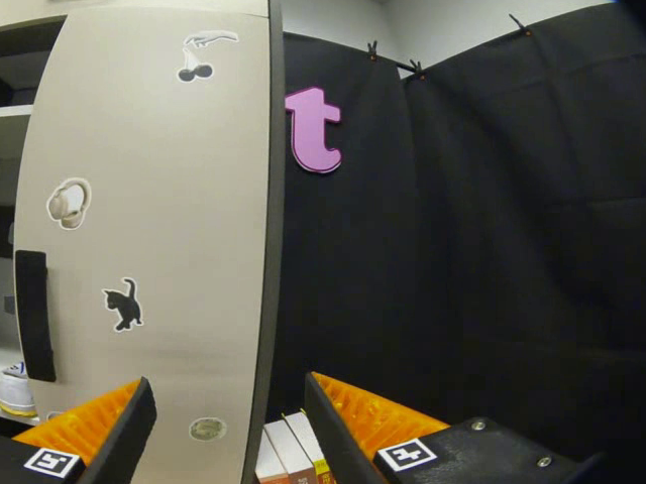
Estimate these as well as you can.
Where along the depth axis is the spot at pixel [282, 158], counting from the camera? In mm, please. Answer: 312 millimeters.
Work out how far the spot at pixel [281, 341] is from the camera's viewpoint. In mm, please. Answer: 830 millimeters.
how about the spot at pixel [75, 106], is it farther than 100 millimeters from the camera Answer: Yes.
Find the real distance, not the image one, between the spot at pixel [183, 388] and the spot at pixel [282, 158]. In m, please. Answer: 0.284 meters.
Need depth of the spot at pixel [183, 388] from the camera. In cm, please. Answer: 27.1 centimeters.
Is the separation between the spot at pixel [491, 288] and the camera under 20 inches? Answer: No.
